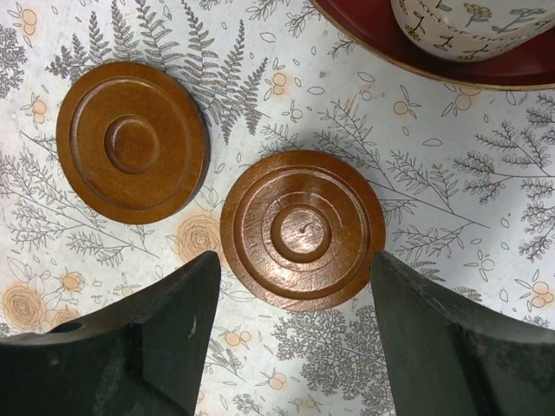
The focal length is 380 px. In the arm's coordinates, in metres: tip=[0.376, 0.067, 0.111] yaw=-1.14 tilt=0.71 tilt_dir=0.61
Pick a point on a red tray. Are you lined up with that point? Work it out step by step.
Red tray: pixel (551, 62)
Going straight down, the gripper lands at: (319, 213)
Gap right in the image ~ 0.127 m
Gap up in the image ~ 0.088 m
Image right, in the arm's axes = (cos(yaw), sin(yaw)) = (cos(-1.14), sin(-1.14)) = (0.418, -0.909)
Image up, in the arm's axes = (-sin(yaw), cos(yaw)) = (0.909, 0.418)
Move = gap right * image right + gap up * image up = 0.127 * (0.418, -0.909) + 0.088 * (0.909, 0.418) = (0.133, -0.079) m
Goal = tip + move = (0.376, 0.067) + (0.133, -0.079) = (0.509, -0.012) m
Distance to move = sqrt(0.133**2 + (-0.079)**2) = 0.155 m
Lined up (within 0.02 m)? 0.155 >= 0.02, so no
